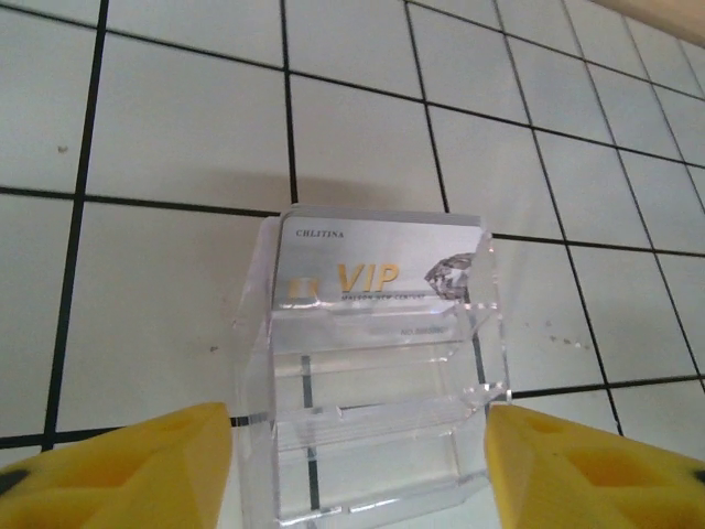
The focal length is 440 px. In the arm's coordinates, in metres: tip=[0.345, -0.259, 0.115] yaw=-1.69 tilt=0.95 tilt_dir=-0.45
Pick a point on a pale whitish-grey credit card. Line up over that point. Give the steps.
Pale whitish-grey credit card: pixel (375, 274)
Spot straight below the gripper: (279, 437)
Error right in the image ~ 0.031 m
Error up in the image ~ 0.060 m
Image right, in the arm's axes = (cos(yaw), sin(yaw)) = (cos(-1.69), sin(-1.69)) = (-0.119, -0.993)
Image up, in the arm's axes = (-sin(yaw), cos(yaw)) = (0.993, -0.119)
Move = error right * image right + error up * image up = 0.031 * (-0.119, -0.993) + 0.060 * (0.993, -0.119) = (0.056, -0.038) m
New position = tip + move = (0.345, -0.259) + (0.056, -0.038) = (0.401, -0.297) m
Distance to move = sqrt(0.056**2 + (-0.038)**2) = 0.068 m
Lined up already (within 0.02 m)? 0.068 >= 0.02, so no
